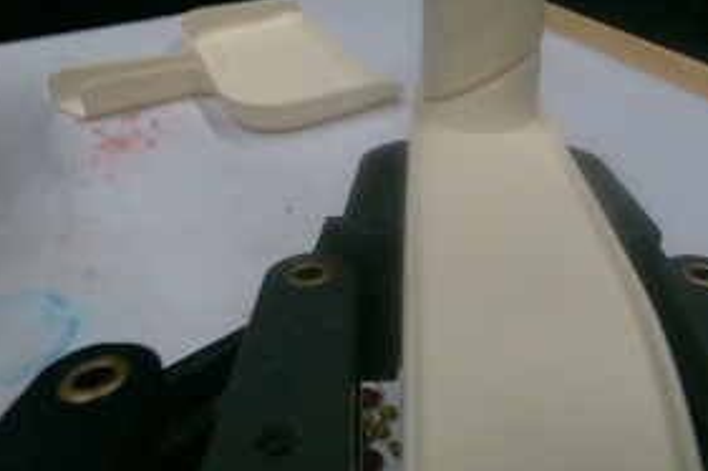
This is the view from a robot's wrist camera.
Input: What's the overall length of the handle at 97,91 (m)?
Output: about 0.086 metres
